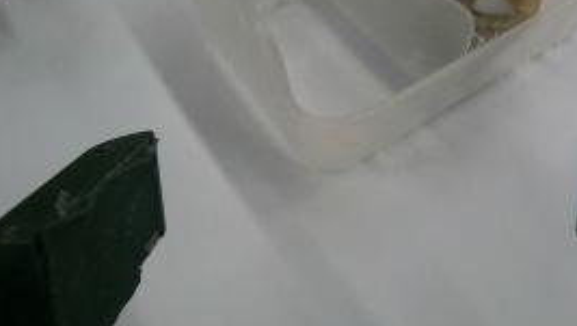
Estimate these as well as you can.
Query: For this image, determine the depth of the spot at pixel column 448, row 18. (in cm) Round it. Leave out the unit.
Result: 20
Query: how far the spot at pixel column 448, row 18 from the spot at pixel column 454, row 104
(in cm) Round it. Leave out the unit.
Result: 6
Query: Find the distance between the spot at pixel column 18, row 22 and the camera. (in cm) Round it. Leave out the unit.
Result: 30
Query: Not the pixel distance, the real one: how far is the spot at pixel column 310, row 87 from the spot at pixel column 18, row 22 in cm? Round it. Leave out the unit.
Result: 19
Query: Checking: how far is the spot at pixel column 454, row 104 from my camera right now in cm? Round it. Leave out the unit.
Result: 24
